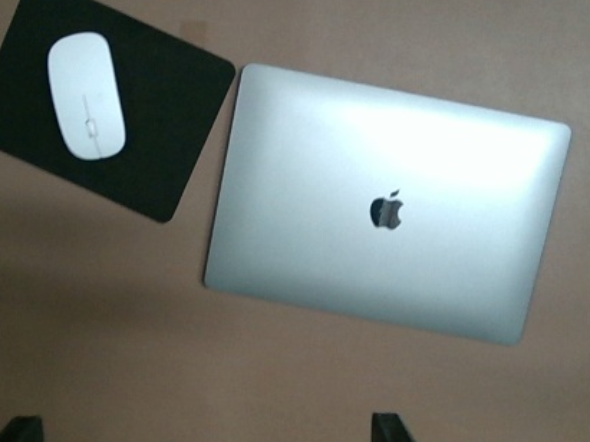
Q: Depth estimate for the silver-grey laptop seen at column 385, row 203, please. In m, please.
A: 0.520
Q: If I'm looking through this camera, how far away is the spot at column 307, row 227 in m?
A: 0.518
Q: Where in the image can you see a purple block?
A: not in the image
